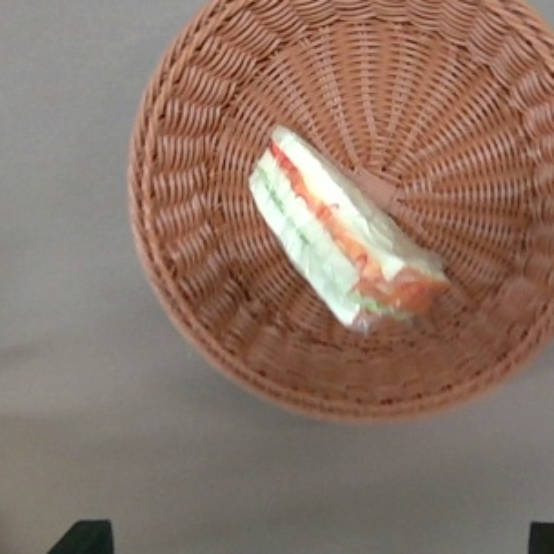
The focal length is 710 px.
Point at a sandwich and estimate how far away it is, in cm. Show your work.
Pixel: (338, 233)
Opposite edges: (302, 273), (367, 200)
Size in the image = √((367 - 302)² + (273 - 200)²) = 98 px
True size ≈ 5.8 cm
Depth = focal length · true size / size in the image = 710 · 5.8 / 98 = 42.0 cm
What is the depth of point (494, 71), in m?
0.45
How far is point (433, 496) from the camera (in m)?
0.55
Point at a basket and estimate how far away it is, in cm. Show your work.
Pixel: (500, 80)
Opposite edges: (198, 13), (535, 350)
Size in the image = √((535 - 198)² + (350 - 13)²) = 477 px
True size ≈ 28.8 cm
Depth = focal length · true size / size in the image = 710 · 28.8 / 477 = 42.9 cm
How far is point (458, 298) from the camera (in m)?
0.49
